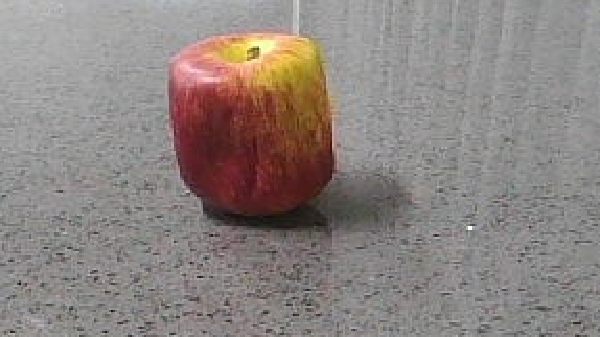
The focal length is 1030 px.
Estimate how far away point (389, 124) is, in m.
0.50
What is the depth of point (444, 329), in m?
0.33
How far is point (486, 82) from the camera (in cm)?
55.1
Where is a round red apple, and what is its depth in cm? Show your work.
Pixel: (249, 126)
Opposite edges: (248, 34), (256, 216)
Apparent size = √((256 − 248)² + (216 − 34)²) = 182 px
True size ≈ 7.4 cm
Depth = focal length × true size / apparent size = 1030 × 7.4 / 182 = 41.9 cm
